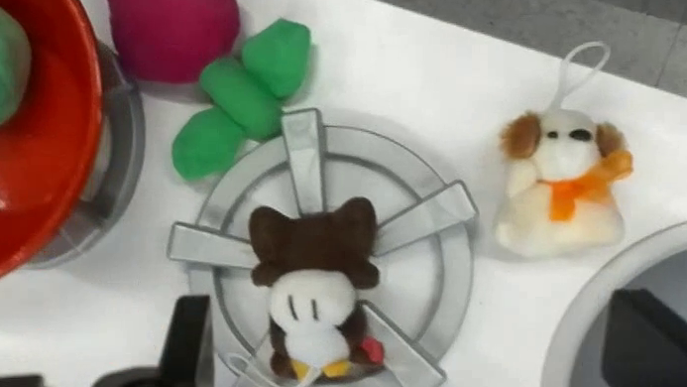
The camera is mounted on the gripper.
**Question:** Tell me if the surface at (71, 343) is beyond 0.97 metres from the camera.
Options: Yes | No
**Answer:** No

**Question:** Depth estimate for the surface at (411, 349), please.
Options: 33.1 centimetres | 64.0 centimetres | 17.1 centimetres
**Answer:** 33.1 centimetres

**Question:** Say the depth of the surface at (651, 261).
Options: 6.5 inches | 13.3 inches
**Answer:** 13.3 inches

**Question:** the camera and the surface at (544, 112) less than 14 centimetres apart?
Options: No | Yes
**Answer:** No

